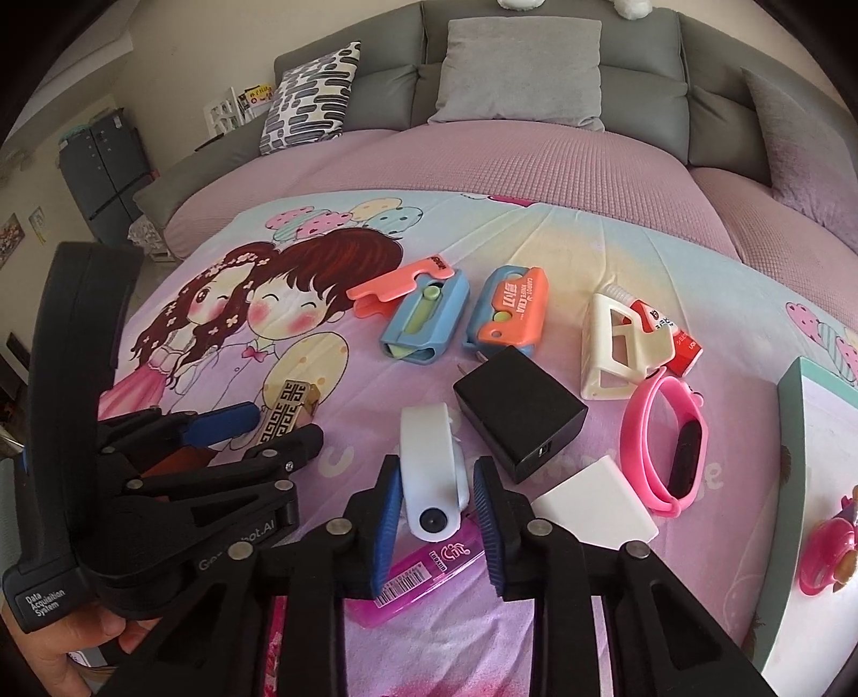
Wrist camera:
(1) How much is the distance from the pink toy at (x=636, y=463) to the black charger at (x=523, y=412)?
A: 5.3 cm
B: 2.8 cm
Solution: A
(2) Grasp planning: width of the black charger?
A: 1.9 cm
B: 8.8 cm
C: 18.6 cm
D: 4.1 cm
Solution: D
